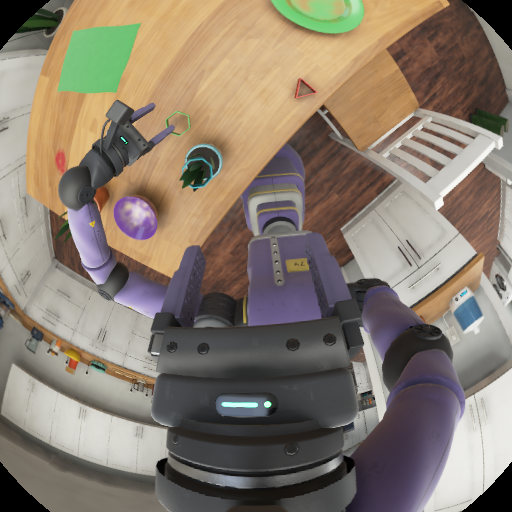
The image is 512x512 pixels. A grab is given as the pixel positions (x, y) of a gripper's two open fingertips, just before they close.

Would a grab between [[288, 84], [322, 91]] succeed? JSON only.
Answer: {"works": true}

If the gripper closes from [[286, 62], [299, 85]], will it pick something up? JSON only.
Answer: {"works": false, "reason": "finger_hits_object"}

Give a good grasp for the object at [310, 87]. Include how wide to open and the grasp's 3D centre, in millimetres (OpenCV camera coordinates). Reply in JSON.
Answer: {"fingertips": [[292, 81], [318, 94]], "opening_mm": 68, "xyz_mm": [110, -375, 319]}

